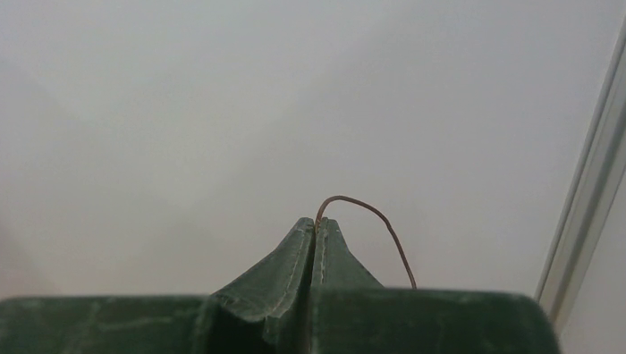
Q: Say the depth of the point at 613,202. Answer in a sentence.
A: The range from the camera to the point at 613,202 is 0.372 meters.
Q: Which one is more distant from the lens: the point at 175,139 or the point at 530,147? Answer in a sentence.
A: From the camera's viewpoint, the farther of the point at 175,139 and the point at 530,147 is the point at 175,139.
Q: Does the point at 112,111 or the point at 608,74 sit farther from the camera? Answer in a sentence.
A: Between the point at 112,111 and the point at 608,74, the more distant from the lens is the point at 112,111.
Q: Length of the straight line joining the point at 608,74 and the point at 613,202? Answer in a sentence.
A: As the crow flies, the point at 608,74 to the point at 613,202 is 0.127 meters.
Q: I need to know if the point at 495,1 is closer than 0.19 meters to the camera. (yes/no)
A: no
